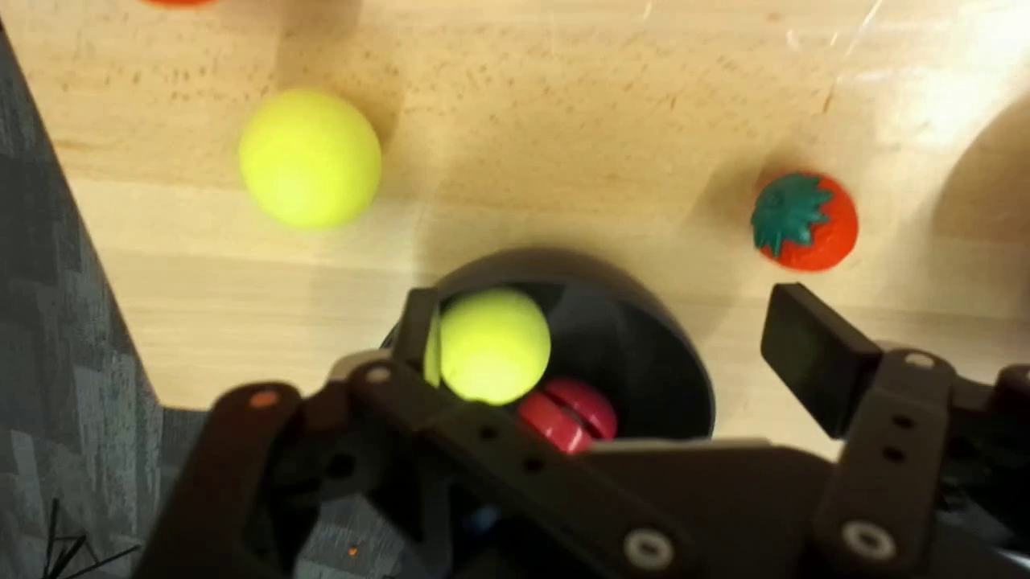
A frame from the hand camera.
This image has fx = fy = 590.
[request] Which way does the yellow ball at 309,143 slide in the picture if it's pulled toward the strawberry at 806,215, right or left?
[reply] Right
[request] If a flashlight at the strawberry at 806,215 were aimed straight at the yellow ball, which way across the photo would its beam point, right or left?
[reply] Left
